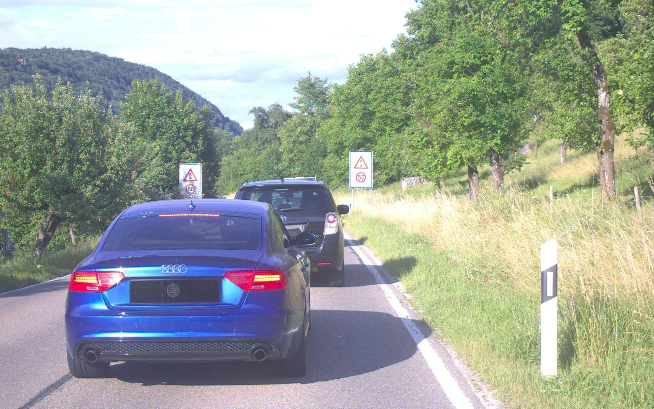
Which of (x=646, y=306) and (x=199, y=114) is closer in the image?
(x=646, y=306)

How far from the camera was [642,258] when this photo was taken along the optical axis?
10.6 meters

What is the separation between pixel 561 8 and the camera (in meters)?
21.8

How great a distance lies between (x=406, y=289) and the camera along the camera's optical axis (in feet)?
56.6

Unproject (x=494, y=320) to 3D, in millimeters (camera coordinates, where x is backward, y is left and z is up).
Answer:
(-11715, -1706, -1199)

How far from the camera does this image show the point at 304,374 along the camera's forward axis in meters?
8.64

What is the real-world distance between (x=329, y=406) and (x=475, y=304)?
209 inches

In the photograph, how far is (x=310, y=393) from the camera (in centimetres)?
854

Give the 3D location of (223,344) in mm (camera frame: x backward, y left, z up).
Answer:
(-7969, 694, -973)

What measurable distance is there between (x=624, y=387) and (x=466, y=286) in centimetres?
854

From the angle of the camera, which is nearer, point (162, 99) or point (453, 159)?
point (453, 159)

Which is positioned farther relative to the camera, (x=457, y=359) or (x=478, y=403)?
(x=457, y=359)

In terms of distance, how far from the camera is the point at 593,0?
22.0m

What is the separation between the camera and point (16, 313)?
47.8 feet

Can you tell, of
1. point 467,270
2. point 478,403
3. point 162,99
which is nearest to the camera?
point 478,403

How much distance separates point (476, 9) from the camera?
118 ft

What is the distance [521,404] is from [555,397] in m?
0.24

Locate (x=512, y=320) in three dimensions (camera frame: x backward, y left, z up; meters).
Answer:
(-11.14, -1.80, -1.14)

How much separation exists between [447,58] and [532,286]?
2287cm

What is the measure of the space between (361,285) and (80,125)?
2444cm

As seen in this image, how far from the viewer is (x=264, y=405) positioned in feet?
26.6

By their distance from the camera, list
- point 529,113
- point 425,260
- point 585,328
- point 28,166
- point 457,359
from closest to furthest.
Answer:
point 585,328
point 457,359
point 425,260
point 529,113
point 28,166

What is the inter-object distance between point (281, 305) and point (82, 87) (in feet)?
110
